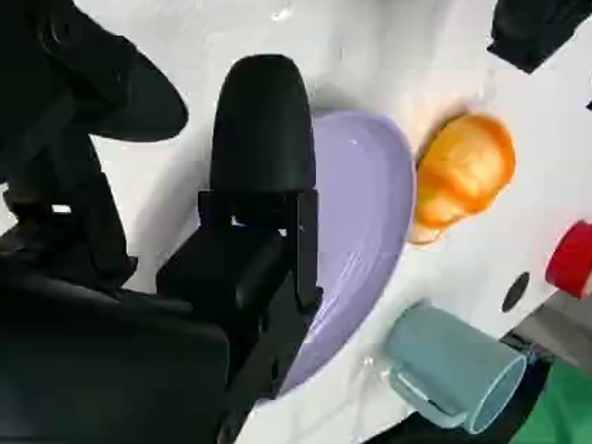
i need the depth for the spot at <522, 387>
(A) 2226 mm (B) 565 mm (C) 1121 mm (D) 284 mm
C
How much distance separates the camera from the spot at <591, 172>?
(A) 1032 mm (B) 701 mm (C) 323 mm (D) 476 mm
B
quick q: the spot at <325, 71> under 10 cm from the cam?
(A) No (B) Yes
A
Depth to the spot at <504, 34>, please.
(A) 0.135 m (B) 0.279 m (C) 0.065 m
B
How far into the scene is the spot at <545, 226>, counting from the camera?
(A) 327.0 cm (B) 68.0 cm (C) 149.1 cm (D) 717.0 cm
B
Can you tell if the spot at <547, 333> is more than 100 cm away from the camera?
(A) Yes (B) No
A
